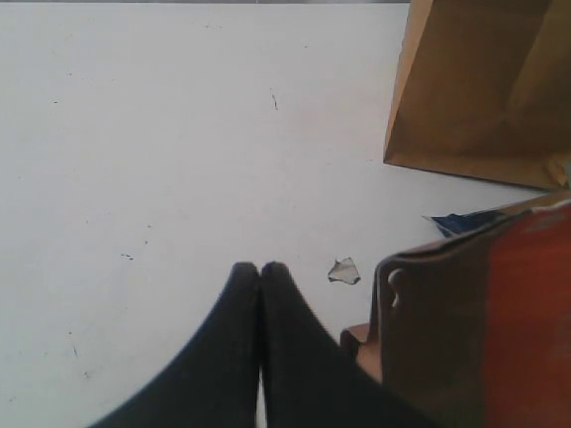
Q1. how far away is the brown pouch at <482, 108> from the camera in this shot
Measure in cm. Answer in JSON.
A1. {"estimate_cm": 36.5}

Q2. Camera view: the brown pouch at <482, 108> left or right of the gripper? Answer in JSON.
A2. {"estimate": "right"}

